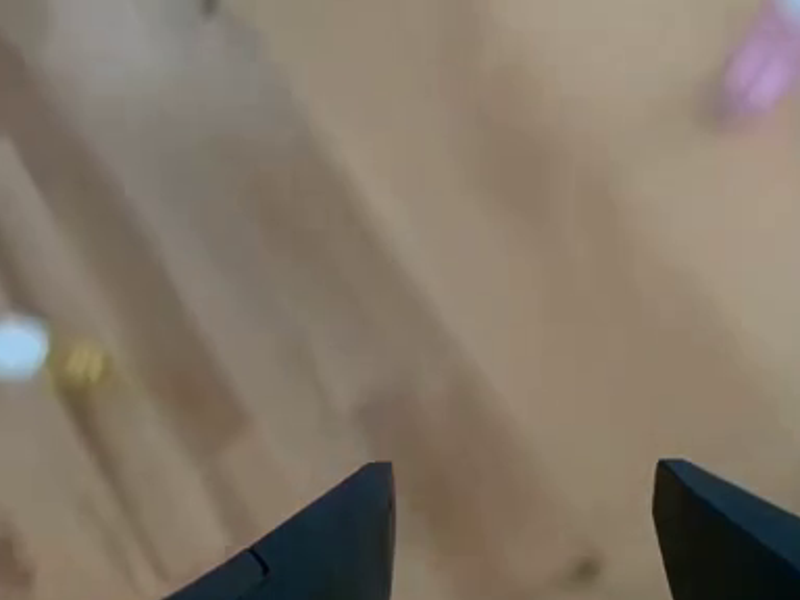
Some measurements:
- If I'm looking into the lens and want the pink bottle seen at (794, 46) moved next to the white cap seen at (21, 336), do I move it to my left or right?
(1) left
(2) right
- 2
- A crop window is centered on the white cap seen at (21, 336). To re-center it on the pink bottle seen at (794, 46), which way should it slide, right or left?
(1) left
(2) right
- 2
